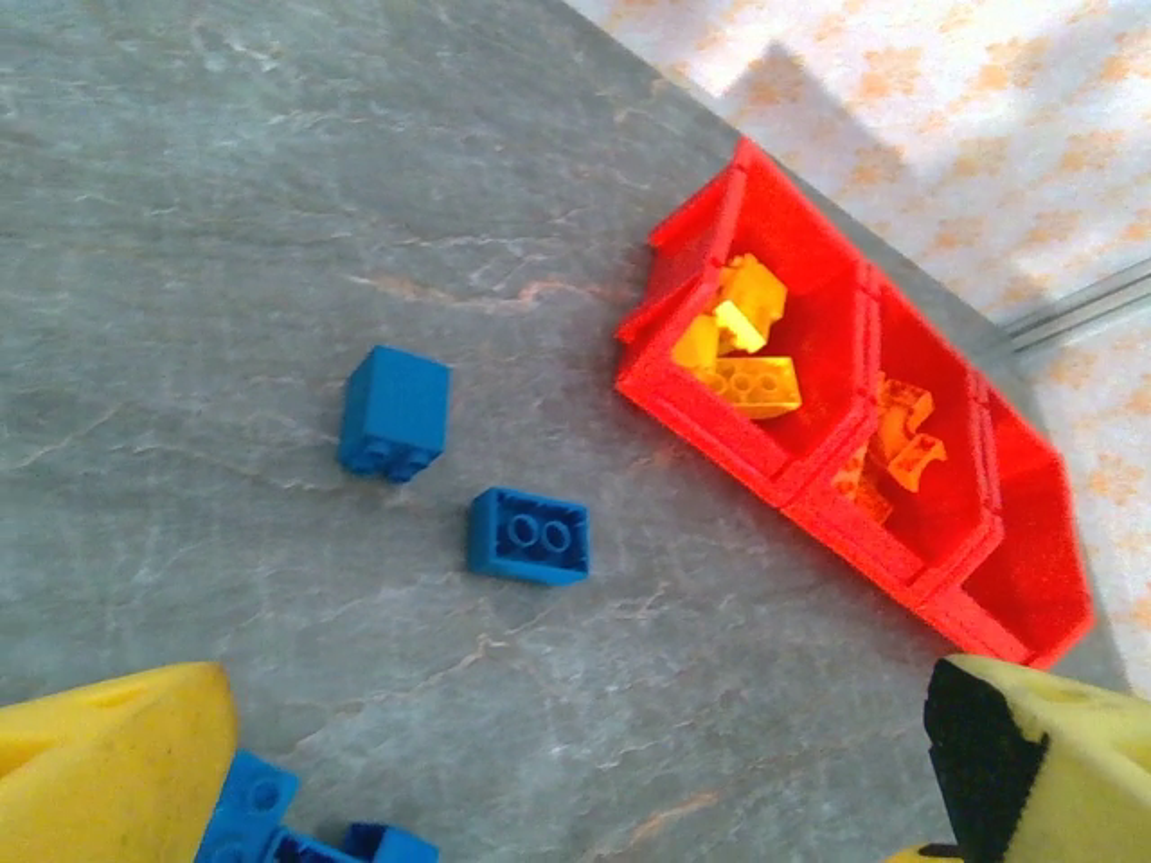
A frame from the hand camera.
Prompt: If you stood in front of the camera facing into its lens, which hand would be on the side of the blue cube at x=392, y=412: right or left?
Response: right

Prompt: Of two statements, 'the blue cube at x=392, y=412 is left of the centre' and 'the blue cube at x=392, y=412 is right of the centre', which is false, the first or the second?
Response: the second

